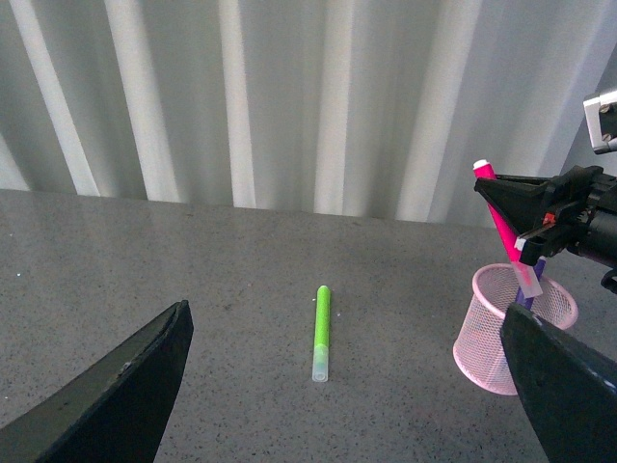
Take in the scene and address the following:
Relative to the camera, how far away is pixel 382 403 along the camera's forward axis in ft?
1.187

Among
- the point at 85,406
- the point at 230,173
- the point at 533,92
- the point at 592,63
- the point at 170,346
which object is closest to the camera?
the point at 85,406

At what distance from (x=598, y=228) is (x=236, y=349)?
336 millimetres

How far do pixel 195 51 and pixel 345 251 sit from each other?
37.4 centimetres

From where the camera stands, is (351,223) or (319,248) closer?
(319,248)

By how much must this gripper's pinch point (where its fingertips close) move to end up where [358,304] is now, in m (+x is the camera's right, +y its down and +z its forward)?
(0.053, 0.062, 0.378)

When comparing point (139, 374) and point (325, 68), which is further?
point (325, 68)

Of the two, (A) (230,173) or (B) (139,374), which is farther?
(A) (230,173)

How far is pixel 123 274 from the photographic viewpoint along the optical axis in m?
0.511

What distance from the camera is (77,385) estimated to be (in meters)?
0.068

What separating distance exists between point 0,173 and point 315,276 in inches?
24.51

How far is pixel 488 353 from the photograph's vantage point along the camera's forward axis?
36.4 centimetres

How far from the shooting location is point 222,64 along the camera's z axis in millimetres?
571

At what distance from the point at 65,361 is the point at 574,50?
720 millimetres

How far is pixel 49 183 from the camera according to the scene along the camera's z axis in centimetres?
73.3

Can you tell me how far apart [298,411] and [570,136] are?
56.0 centimetres

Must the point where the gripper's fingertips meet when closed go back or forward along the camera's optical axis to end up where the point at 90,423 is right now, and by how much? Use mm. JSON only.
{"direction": "back", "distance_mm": 41}

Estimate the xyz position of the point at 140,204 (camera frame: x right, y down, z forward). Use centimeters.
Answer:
(-30.0, -5.9, 68.4)

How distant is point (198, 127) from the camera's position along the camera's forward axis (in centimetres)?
64.2

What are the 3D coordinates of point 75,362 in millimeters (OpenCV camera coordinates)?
(-237, 127, 388)

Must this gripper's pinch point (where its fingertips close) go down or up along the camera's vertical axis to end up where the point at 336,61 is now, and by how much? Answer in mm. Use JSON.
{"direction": "up", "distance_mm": 268}

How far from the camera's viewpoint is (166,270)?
0.522 metres

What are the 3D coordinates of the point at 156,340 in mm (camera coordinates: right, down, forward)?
(-32, 22, 80)

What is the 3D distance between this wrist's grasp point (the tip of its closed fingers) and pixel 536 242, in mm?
228

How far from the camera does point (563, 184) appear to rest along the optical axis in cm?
26.4

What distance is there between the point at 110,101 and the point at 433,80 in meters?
0.518

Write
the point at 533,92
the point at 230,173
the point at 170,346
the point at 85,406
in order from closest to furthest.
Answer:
the point at 85,406, the point at 170,346, the point at 533,92, the point at 230,173
